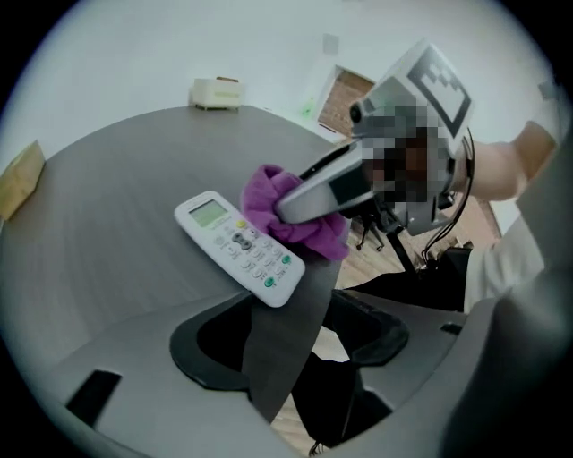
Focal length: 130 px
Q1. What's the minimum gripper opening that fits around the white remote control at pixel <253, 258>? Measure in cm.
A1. 4.3

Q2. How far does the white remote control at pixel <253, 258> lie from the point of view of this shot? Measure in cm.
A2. 10.5

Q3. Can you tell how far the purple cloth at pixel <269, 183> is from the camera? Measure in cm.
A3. 10.7

